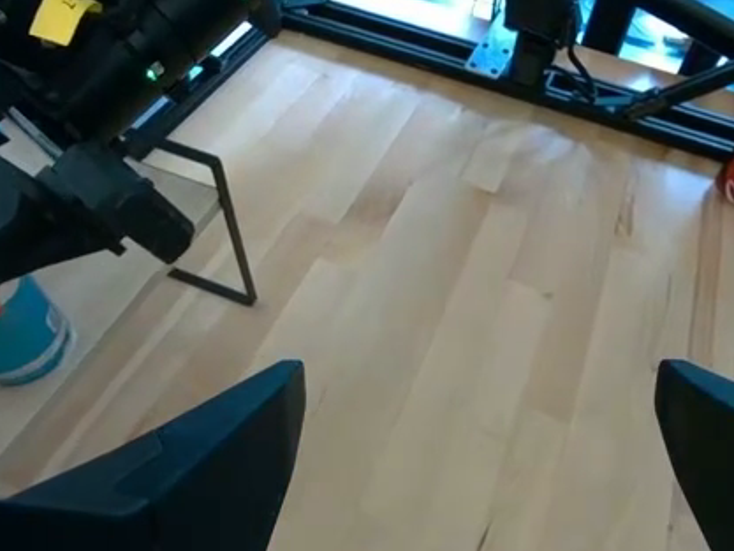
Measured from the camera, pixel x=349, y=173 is 66.5 cm away.
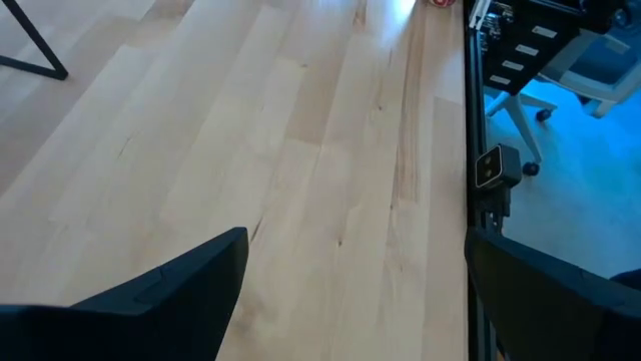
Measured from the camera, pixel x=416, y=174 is 39.9 cm away.
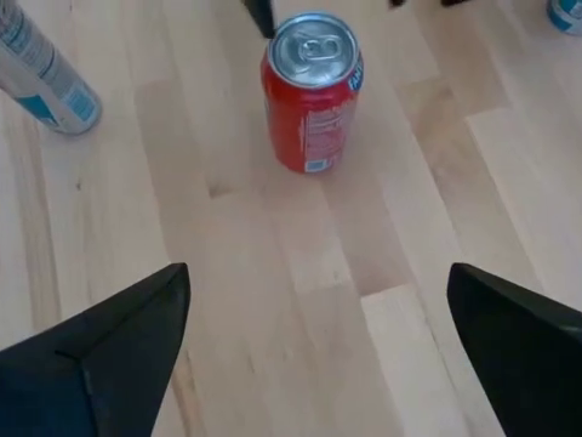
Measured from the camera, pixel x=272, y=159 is 34.7 cm away.
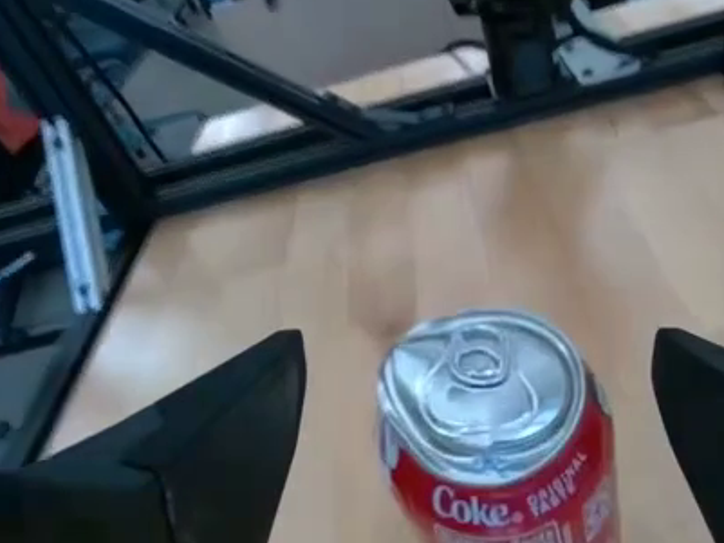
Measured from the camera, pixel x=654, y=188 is 36.6 cm away.
